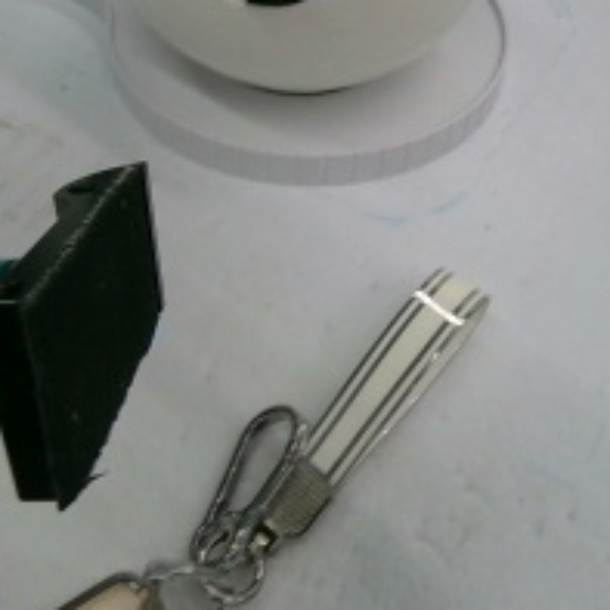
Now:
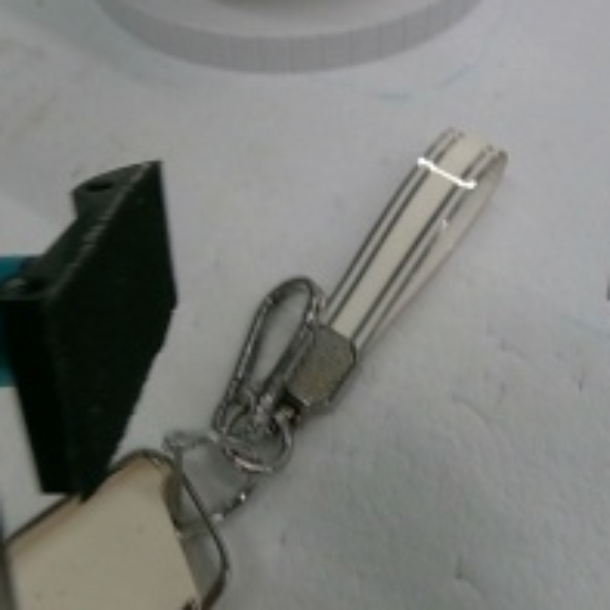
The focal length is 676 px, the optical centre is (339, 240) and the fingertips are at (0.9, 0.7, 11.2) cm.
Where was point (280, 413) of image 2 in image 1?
[255, 542]
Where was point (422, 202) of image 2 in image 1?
[414, 334]
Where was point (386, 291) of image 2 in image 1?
[369, 424]
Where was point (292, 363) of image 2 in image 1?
[270, 495]
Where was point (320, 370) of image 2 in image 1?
[295, 504]
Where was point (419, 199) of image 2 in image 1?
[411, 331]
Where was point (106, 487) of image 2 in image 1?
out of view
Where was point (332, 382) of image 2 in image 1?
[306, 516]
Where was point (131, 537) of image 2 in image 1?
out of view
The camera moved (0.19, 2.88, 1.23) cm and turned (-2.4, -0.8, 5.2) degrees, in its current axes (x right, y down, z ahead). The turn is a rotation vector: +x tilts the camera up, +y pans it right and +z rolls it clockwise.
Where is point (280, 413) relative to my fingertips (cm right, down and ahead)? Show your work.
Match in image 1: (255, 542)
Lens distortion: small
With the camera's turn undone = (255, 542) rotated by (2.4, 0.8, -5.2) degrees = (292, 514)
Parallax in y = 514 - 413 = 101 px
Pixels from centre = 514 - 240 = 274 px
Depth = (focal length · move down - pixels from centre · move ahead) / parallax = (676 · 2.88 - 274 · 1.23) / 101 = (1946.88 - 337.02) / 101 = 1609.86 / 101 = 15.9 cm
Right of the camera = (x - centre x) · depth / focal length = (280 - 339) · 15.9 / 676 = -1.4 cm
Down from the camera = (y - centre y) · depth / focal length = (413 - 240) · 15.9 / 676 = 4.1 cm
Offset = (right, down, depth) - fingertips = (-1.4, 4.1, 15.9) - (0.9, 0.7, 11.2) = (-2.3, 3.4, 4.7) cm
Between the fingers? no
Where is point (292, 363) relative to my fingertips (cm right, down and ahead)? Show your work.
Match in image 1: (270, 495)
Lens distortion: small
With the camera's turn undone = (270, 495) rotated by (2.4, 0.8, -5.2) degrees = (302, 468)
Parallax in y = 468 - 363 = 105 px
Pixels from centre = 468 - 240 = 228 px
Depth = (focal length · move down - pixels from centre · move ahead) / parallax = (676 · 2.88 - 228 · 1.23) / 105 = (1946.88 - 280.44) / 105 = 1666.44 / 105 = 15.9 cm
Right of the camera = (x - centre x) · depth / focal length = (292 - 339) · 15.9 / 676 = -1.1 cm
Down from the camera = (y - centre y) · depth / focal length = (363 - 240) · 15.9 / 676 = 2.9 cm
Offset = (right, down, depth) - fingertips = (-1.1, 2.9, 15.9) - (0.9, 0.7, 11.2) = (-2.0, 2.2, 4.7) cm
Between the fingers? no
